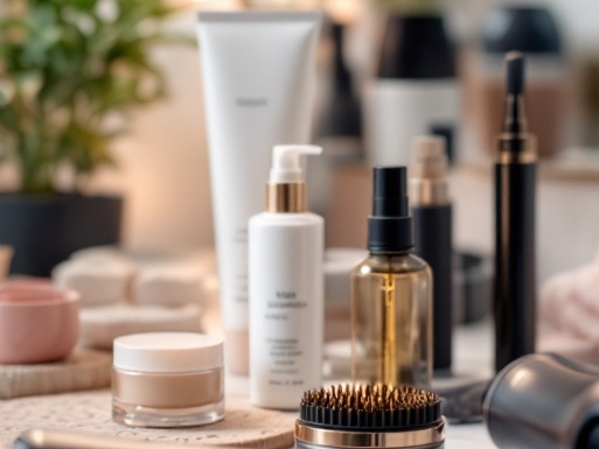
- front-most of the surface at (592, 427), the white squeeze tube at pixel (248, 133): The surface at (592, 427)
- est. distance the black cylindrical bottle at pixel (514, 224) to the surface at (4, 332): 0.287 metres
- the white pump bottle at pixel (286, 287) camera range: 1.119 metres
- the black cylindrical bottle at pixel (514, 224) z distance from camera: 1.164 metres
- the round hair brush camera range: 0.996 metres
- camera range to the amber glass spray bottle at pixel (391, 294): 1.116 metres
- the white pump bottle at pixel (286, 287) / the round hair brush at pixel (373, 421) distance: 0.141 metres
